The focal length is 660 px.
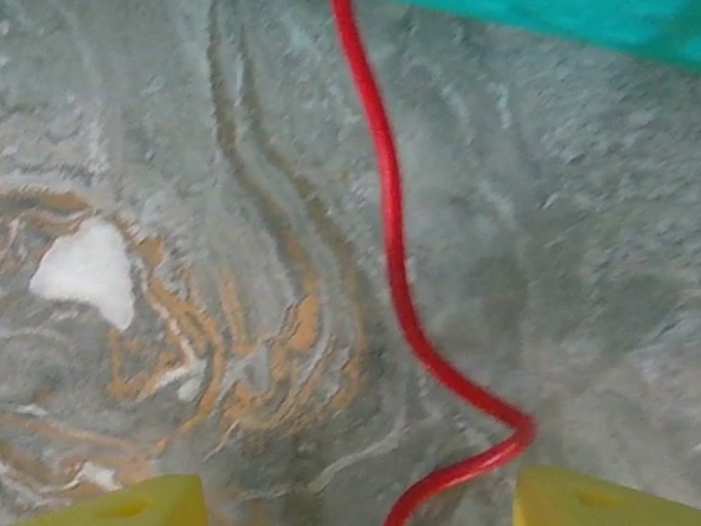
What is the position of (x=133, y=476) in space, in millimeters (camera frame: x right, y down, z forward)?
(-38, 37, 115)

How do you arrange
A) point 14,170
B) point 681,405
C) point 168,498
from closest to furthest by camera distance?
point 168,498, point 681,405, point 14,170

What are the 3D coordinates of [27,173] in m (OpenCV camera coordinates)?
(-0.062, -0.017, 0.125)

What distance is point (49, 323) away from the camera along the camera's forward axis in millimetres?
121

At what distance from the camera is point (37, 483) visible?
0.117 meters

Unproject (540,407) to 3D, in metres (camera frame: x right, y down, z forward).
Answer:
(0.031, 0.024, 0.108)

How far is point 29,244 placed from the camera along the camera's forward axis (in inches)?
4.86

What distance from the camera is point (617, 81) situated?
0.371 feet

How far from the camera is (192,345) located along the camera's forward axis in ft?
0.383

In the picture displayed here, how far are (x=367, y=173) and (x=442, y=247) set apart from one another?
0.019 metres

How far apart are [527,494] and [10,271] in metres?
0.099

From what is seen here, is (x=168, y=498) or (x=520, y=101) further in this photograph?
(x=520, y=101)

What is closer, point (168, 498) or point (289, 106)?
point (168, 498)

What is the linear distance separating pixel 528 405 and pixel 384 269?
1.30 inches

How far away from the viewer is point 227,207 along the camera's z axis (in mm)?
119

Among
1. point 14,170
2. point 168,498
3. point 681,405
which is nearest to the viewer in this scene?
point 168,498

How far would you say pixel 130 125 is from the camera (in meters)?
0.124

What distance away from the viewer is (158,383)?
0.383 ft

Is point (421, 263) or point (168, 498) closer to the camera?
point (168, 498)

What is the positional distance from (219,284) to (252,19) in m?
0.051

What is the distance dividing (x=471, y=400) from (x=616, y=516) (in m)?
0.037

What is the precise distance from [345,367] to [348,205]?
2.8 centimetres

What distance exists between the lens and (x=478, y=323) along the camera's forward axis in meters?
0.111
